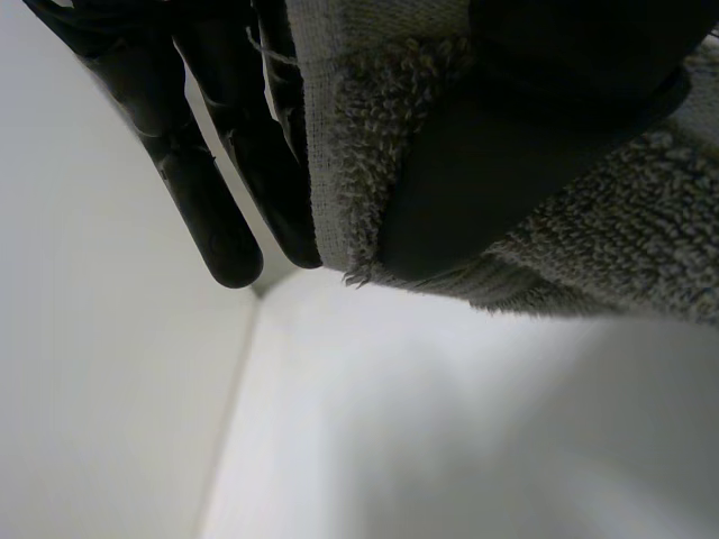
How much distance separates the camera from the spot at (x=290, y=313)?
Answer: Estimated at 22.6 inches.
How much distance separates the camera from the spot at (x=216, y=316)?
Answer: Estimated at 22.0 inches.
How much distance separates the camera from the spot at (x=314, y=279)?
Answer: Estimated at 25.1 inches.
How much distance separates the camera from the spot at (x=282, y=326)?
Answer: Estimated at 22.0 inches.
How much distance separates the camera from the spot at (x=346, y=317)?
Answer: Estimated at 18.4 inches.
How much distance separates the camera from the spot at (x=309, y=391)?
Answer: Estimated at 15.3 inches.
